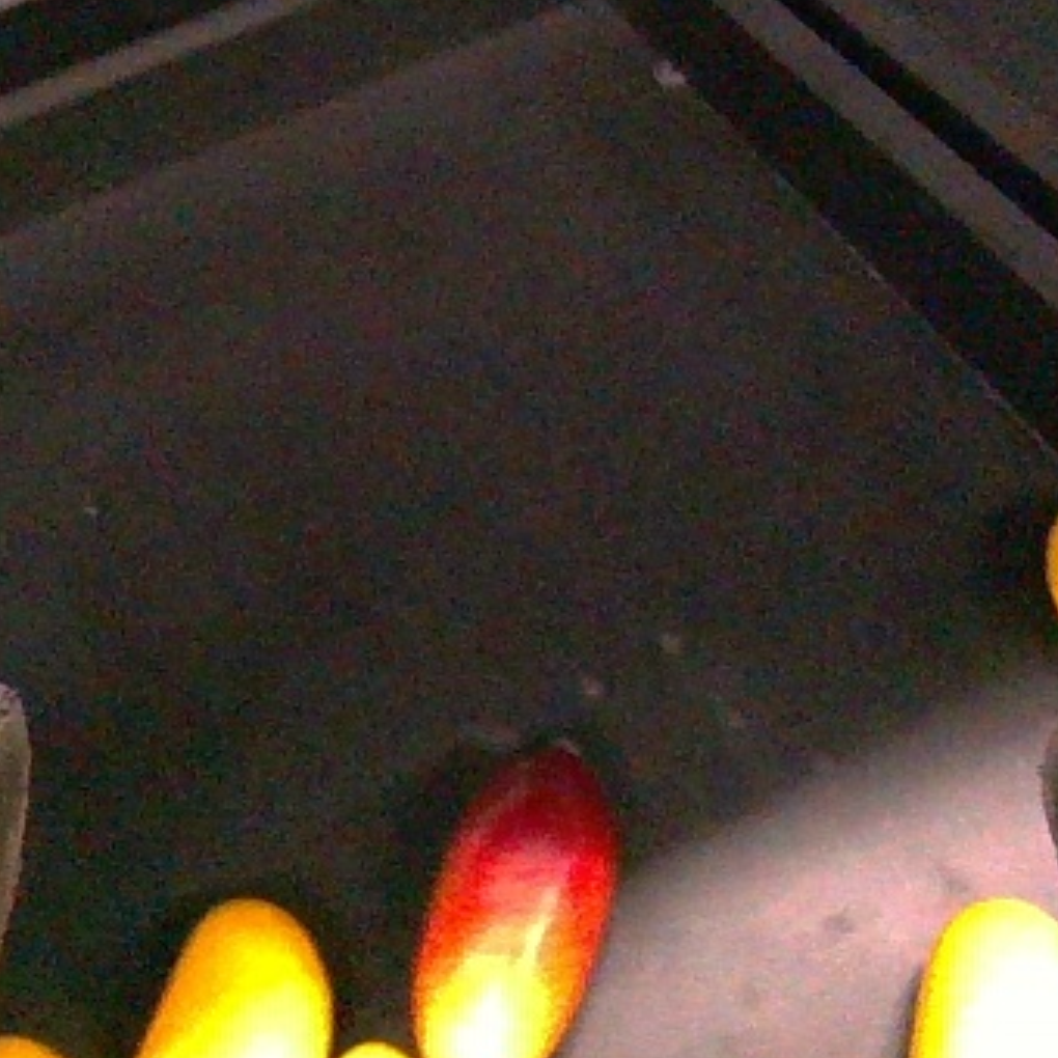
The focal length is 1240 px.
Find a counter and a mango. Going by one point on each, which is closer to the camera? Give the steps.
Counter: pixel (247, 387), depth ≈ 64.0 cm
Mango: pixel (521, 913), depth ≈ 40.7 cm
Comparison: 40.7 < 64.0
Closer to the camera: mango
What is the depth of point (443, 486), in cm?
58.2
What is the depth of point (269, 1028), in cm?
40.4
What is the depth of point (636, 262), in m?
0.650
